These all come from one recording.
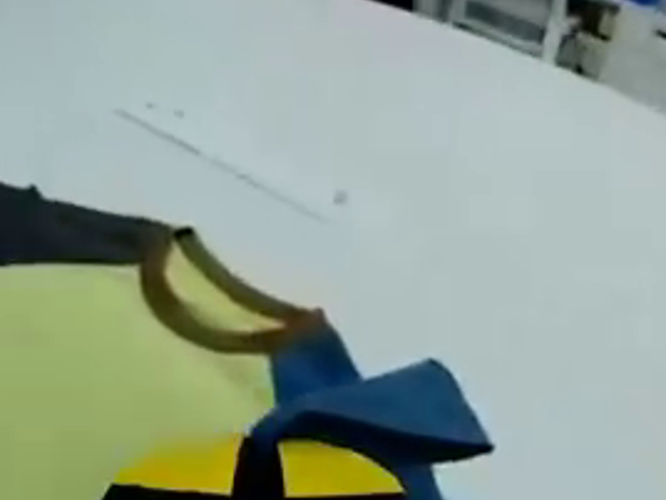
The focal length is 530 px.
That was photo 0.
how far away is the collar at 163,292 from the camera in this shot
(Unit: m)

0.336m.

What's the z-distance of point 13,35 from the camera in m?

0.629m.

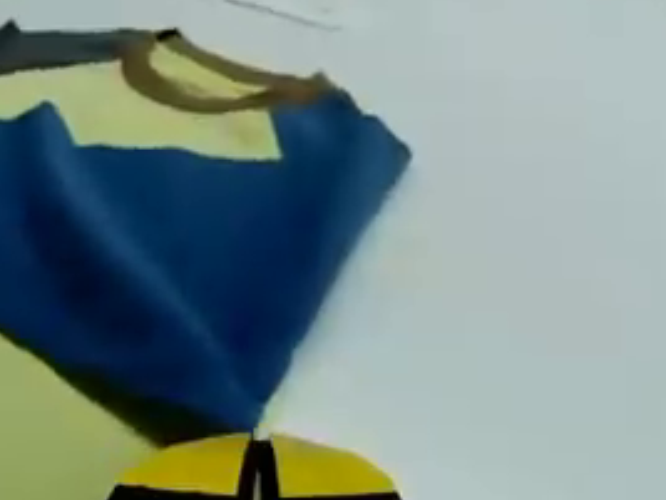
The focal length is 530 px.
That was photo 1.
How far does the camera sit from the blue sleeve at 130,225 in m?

0.190m.

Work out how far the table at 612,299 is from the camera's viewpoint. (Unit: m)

0.203m.

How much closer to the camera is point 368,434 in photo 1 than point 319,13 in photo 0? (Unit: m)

0.676m.

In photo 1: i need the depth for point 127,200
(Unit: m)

0.203m.

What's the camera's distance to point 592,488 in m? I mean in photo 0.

0.273m.

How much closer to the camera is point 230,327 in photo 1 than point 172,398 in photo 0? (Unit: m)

0.111m.

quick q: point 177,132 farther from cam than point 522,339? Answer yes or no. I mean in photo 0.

Yes.

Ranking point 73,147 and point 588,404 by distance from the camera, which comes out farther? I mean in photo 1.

Point 73,147.

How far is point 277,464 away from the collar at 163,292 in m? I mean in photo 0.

0.259m.

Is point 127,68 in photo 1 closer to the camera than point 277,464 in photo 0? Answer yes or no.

No.

